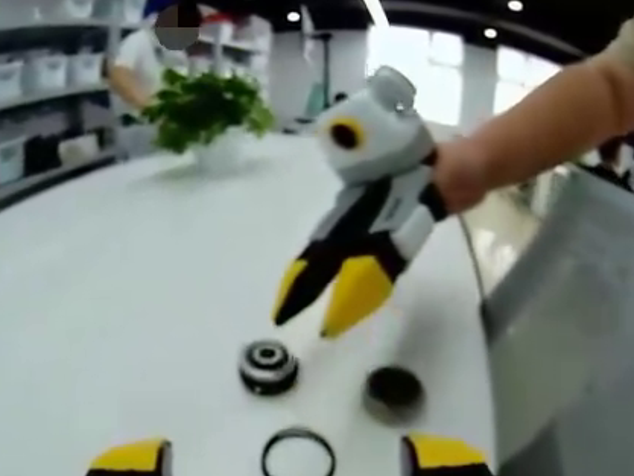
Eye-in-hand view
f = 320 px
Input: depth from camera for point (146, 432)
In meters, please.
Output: Somewhere near 0.157 m.
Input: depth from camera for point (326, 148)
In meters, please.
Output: Somewhere near 0.237 m.
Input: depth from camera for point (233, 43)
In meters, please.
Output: Somewhere near 3.186 m.
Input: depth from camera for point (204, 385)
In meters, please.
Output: Somewhere near 0.201 m.
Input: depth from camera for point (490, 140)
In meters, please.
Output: Somewhere near 0.253 m.
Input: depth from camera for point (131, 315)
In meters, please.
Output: Somewhere near 0.265 m.
